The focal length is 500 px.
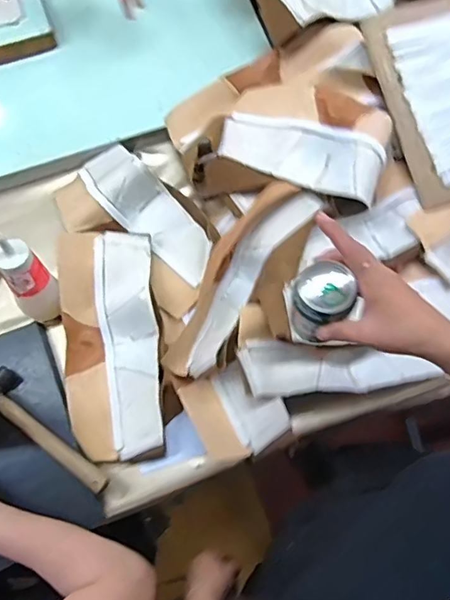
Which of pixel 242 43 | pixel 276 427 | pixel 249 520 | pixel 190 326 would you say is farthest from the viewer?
pixel 249 520

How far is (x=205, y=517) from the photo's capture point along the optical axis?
4.407 feet

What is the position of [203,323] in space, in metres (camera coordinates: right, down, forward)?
(-0.029, 0.036, 0.714)

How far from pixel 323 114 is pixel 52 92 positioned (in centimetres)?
46.4

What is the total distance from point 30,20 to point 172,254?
44.9 centimetres

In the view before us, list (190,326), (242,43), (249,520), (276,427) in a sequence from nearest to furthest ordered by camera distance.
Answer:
(276,427), (190,326), (242,43), (249,520)

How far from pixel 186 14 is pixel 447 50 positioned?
1.404 ft

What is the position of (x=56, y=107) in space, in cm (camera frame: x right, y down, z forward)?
(-27.6, -31.5, 89.9)

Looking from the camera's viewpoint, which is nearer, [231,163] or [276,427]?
[276,427]

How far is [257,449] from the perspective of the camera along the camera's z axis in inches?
24.82

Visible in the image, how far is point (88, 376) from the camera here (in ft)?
2.345

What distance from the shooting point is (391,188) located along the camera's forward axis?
2.505 ft

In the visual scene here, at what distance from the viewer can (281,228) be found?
729mm

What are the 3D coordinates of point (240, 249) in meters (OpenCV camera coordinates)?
(0.024, -0.071, 0.733)

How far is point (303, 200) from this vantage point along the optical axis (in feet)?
2.368

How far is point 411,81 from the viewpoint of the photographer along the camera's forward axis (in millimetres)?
734

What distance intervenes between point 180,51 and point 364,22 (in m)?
0.306

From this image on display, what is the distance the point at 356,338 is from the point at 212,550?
3.625 ft

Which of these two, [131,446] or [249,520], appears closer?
[131,446]

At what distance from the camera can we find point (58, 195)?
2.793 ft

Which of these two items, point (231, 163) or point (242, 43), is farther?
point (242, 43)

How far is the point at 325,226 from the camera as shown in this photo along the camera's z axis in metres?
0.437

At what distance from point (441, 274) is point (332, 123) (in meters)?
0.263
